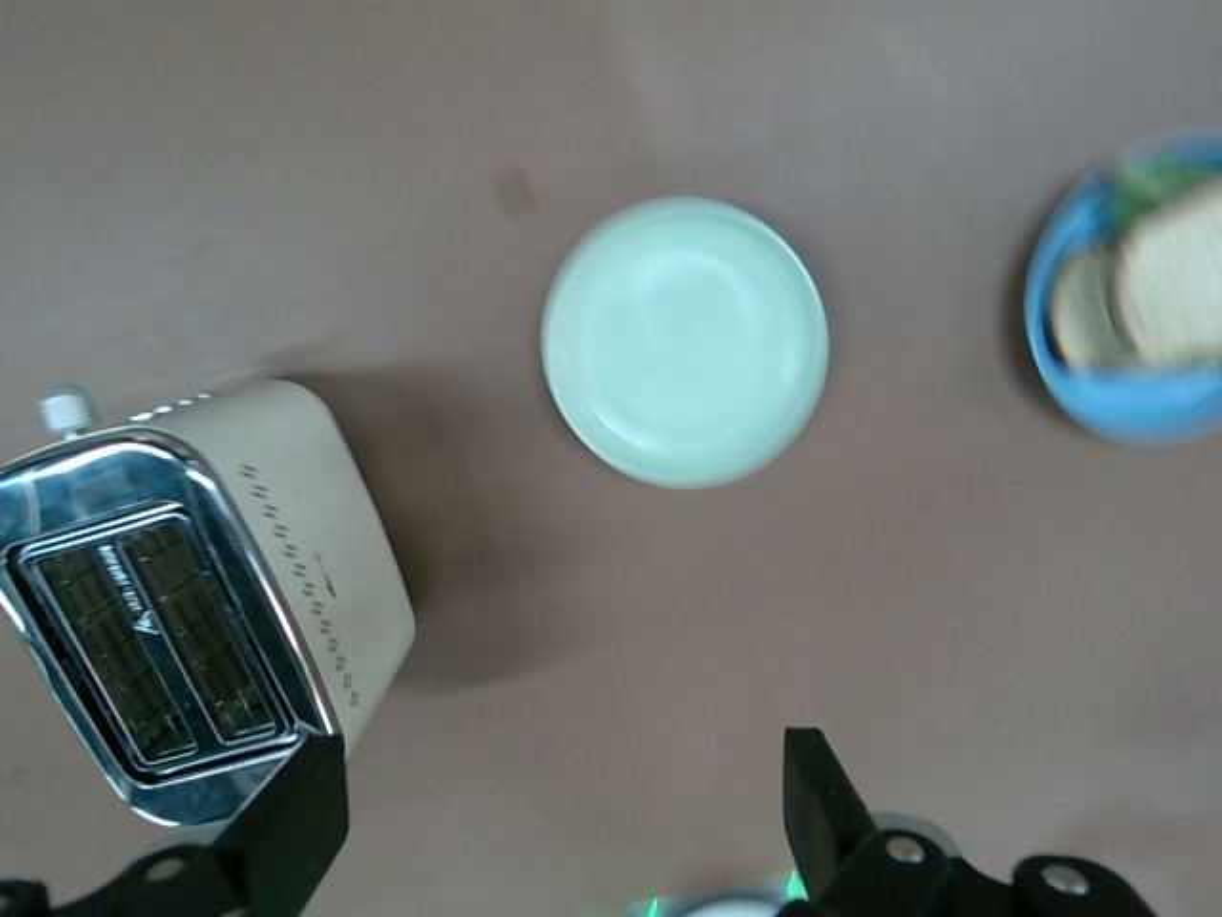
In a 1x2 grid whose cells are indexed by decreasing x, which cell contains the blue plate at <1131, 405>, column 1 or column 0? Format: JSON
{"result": "column 0"}
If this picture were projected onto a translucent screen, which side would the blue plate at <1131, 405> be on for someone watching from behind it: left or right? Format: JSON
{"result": "left"}
